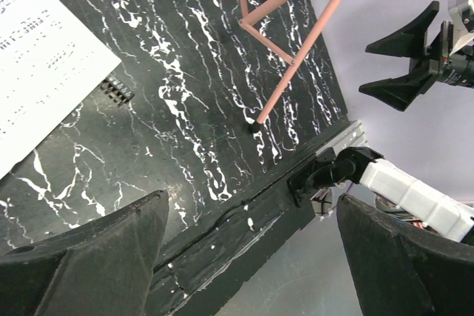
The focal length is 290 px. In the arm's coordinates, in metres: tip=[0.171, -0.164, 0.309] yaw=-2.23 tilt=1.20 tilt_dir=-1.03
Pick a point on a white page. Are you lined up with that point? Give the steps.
White page: pixel (48, 62)
Where the gripper would land if lowered vertically: (93, 204)
Gap right in the image ~ -0.070 m
Gap up in the image ~ 0.156 m
Image right, in the arm's axes = (cos(yaw), sin(yaw)) = (cos(-2.23), sin(-2.23)) = (-0.612, -0.790)
Image up, in the arm's axes = (-sin(yaw), cos(yaw)) = (0.790, -0.612)
Move = gap right * image right + gap up * image up = -0.070 * (-0.612, -0.790) + 0.156 * (0.790, -0.612) = (0.166, -0.040) m
Target = tip + move = (0.171, -0.164) + (0.166, -0.040) = (0.337, -0.204) m
Length of the move = sqrt(0.166**2 + (-0.040)**2) = 0.171 m
Lined up (within 0.02 m)? 0.171 >= 0.02, so no
